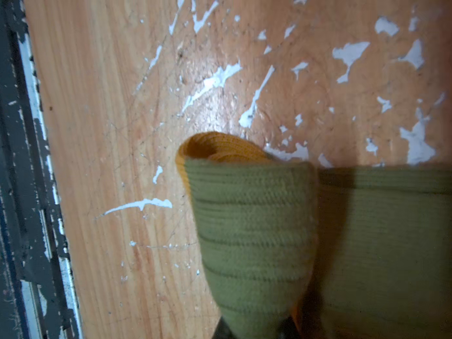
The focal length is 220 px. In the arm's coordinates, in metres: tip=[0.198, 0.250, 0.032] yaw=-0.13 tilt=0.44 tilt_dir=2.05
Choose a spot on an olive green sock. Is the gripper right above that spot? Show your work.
Olive green sock: pixel (424, 257)
Going straight down, the gripper lands at: (261, 289)
Offset right in the image: about 0.068 m
Offset up in the image: about 0.025 m
Image right, in the arm's axes = (cos(yaw), sin(yaw)) = (cos(-0.13), sin(-0.13)) = (0.992, -0.130)
Image up, in the arm's axes = (-sin(yaw), cos(yaw)) = (0.130, 0.992)
Move = offset right * image right + offset up * image up = 0.068 * (0.992, -0.130) + 0.025 * (0.130, 0.992) = (0.071, 0.016) m
Target = tip + move = (0.198, 0.250) + (0.071, 0.016) = (0.269, 0.266) m
Length of the move = sqrt(0.071^2 + 0.016^2) = 0.073 m
Lined up (within 0.02 m)? 0.073 >= 0.02, so no
